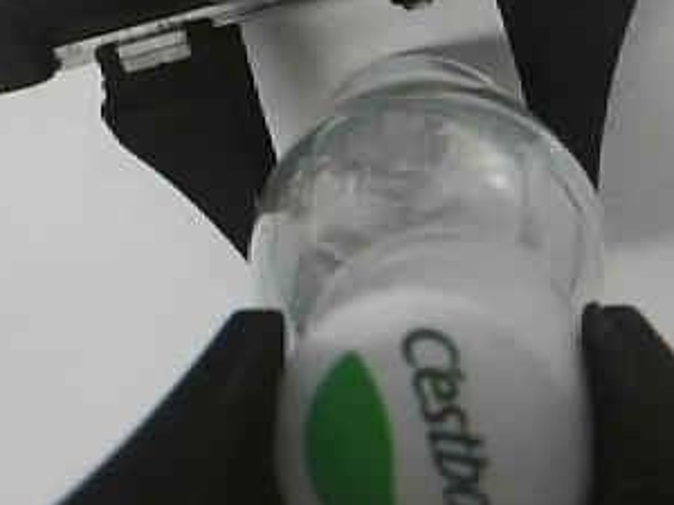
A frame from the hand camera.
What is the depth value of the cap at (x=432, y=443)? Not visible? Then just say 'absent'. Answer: 98 mm
